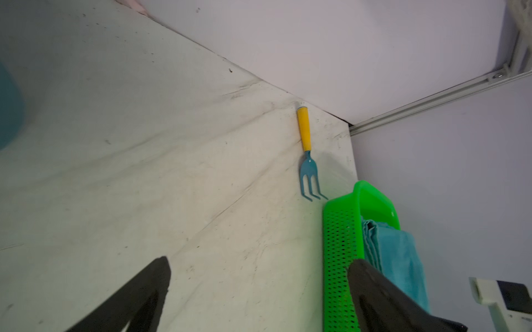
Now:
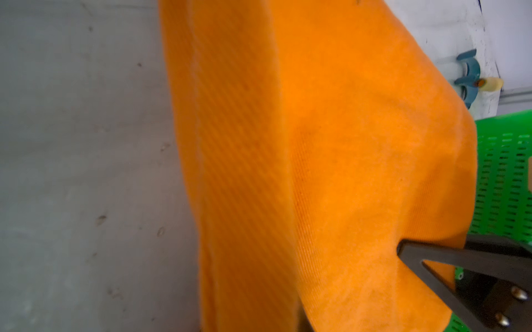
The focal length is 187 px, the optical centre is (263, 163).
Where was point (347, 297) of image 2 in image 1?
out of view
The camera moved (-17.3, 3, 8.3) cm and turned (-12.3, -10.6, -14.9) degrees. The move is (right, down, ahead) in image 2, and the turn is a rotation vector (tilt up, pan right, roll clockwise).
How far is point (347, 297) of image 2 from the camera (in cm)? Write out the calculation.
Match in image 1: out of view, so can't triangulate
Estimated depth ≈ 11.9 cm
